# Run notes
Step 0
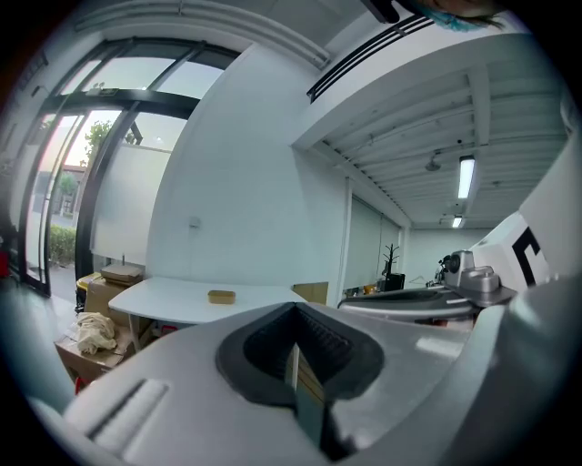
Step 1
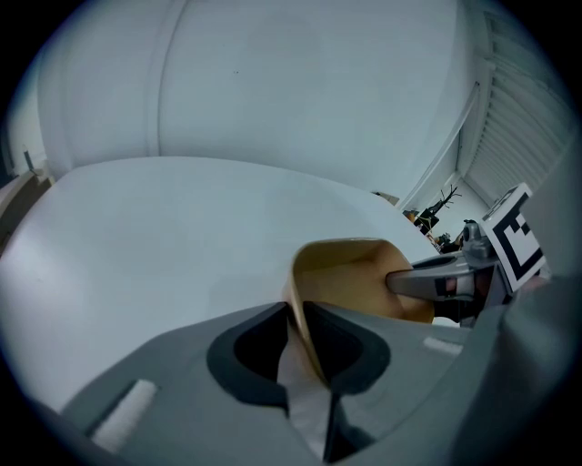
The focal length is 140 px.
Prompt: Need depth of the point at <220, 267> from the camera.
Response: 0.12 meters

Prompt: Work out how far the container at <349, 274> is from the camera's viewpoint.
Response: 0.15 meters

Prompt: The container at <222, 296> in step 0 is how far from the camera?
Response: 0.73 meters

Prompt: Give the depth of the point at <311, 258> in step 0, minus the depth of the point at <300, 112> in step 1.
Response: 1.38 meters

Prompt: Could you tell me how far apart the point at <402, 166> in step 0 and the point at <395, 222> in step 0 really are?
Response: 2.62 meters

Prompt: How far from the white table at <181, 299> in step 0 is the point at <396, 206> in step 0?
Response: 4.44 meters

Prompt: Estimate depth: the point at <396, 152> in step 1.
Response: 0.61 meters

